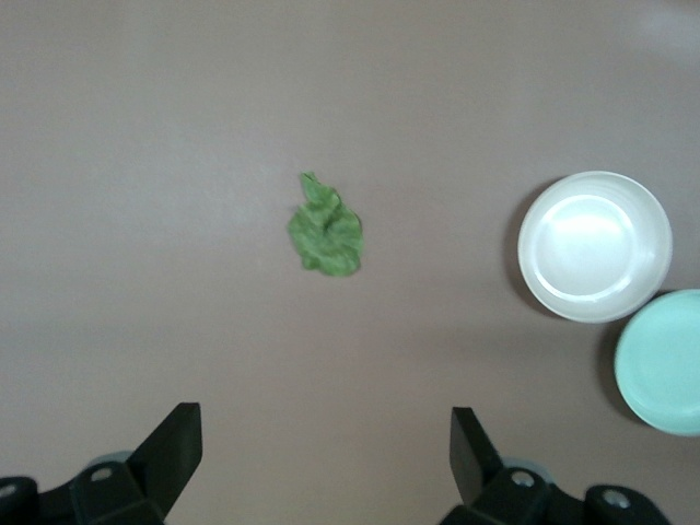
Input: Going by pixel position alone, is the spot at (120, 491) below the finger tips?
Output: yes
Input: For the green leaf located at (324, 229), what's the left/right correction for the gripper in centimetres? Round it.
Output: 3 cm left
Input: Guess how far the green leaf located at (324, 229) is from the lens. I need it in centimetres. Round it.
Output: 58 cm
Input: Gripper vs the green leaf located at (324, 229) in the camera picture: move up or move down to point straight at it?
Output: up
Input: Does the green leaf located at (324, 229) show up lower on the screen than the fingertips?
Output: no
